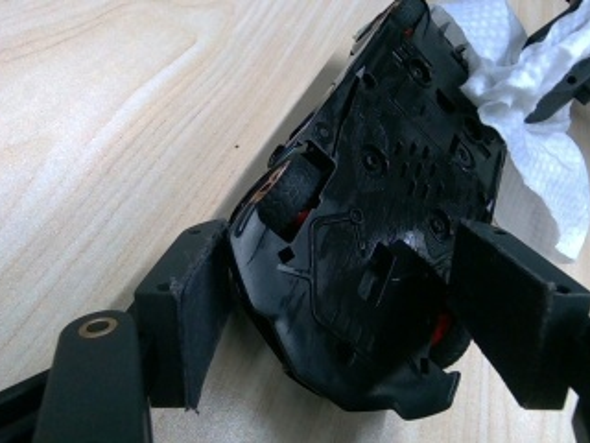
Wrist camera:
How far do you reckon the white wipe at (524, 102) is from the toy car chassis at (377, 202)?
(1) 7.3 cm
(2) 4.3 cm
(1) 7.3 cm
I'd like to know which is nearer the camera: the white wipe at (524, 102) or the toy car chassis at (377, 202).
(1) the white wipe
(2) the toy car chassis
(2) the toy car chassis
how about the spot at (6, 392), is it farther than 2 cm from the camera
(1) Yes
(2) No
(1) Yes
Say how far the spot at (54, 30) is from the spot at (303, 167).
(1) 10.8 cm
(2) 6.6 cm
(1) 10.8 cm
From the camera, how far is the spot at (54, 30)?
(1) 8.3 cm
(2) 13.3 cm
(2) 13.3 cm
